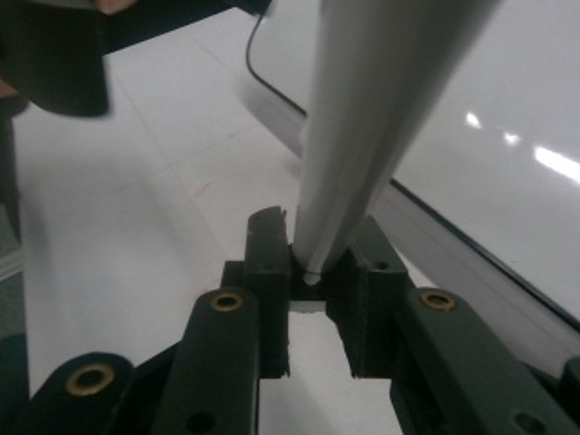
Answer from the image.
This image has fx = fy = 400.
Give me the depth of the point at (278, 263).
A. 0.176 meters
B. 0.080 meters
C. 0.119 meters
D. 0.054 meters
B
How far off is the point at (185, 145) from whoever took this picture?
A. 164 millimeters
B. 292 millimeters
B
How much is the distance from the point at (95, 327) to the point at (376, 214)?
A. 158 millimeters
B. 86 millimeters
A
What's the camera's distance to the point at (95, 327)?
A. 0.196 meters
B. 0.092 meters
A
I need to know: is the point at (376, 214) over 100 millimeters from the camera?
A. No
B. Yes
B
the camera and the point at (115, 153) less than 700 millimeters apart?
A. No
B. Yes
B
